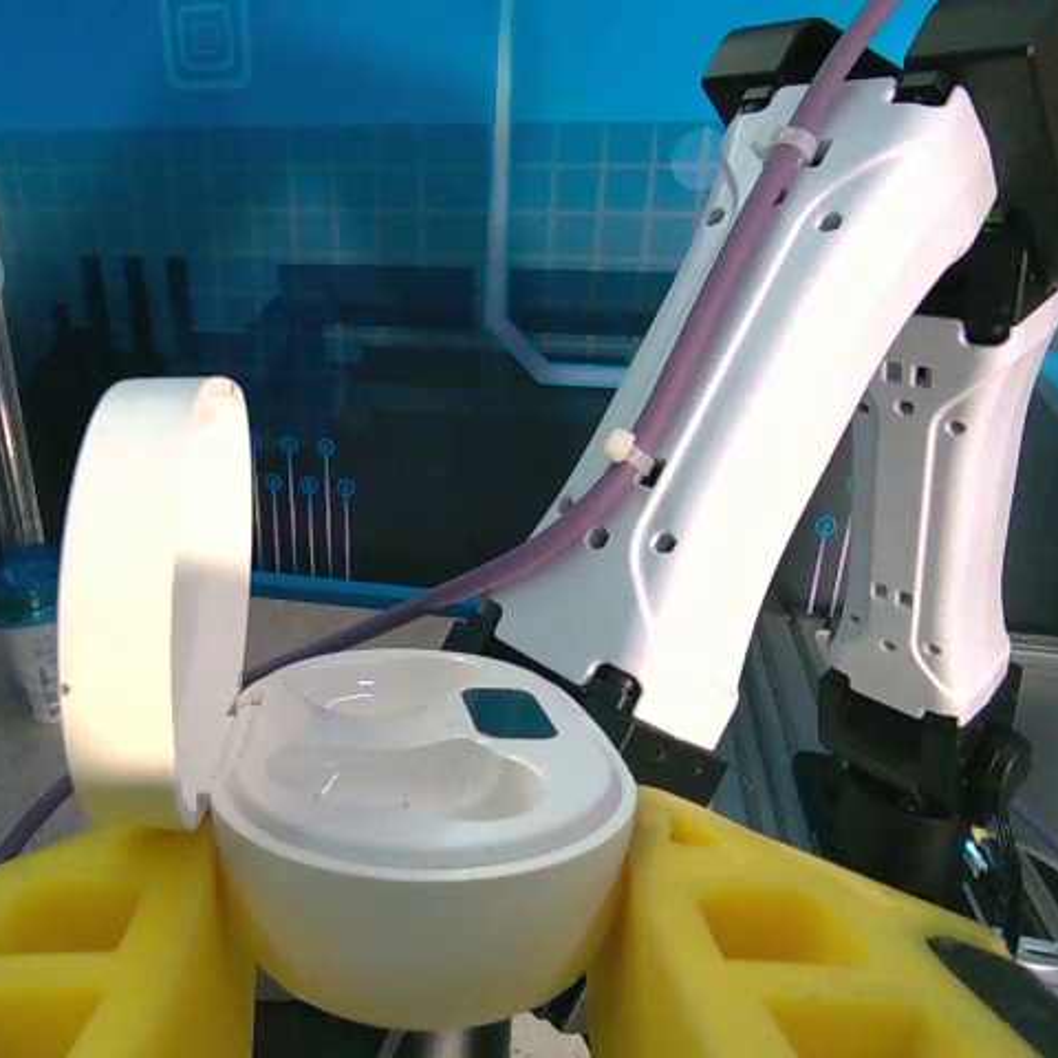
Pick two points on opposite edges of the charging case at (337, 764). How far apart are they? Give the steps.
Real span ≈ 5.5 cm
Edge pixels: (68, 512), (570, 981)
Span in pixels = √((570 − 68)² + (981 − 512)²) = 687 px
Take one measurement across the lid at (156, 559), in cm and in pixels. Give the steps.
Real span ≈ 3.5 cm
Edge pixels: (145, 824), (164, 379)
Span in pixels = √((164 − 145)² + (824 − 379)²) = 445 px
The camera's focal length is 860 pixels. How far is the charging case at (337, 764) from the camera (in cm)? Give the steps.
Depth = focal length × real span ÷ span in pixels = 860 × 5.5 ÷ 687 = 6.9 cm
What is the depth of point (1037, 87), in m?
0.205
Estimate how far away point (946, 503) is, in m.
0.334
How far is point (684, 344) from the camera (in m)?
0.224
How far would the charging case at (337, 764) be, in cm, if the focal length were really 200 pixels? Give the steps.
Depth = focal length × real span ÷ span in pixels = 200 × 5.5 ÷ 687 = 1.6 cm
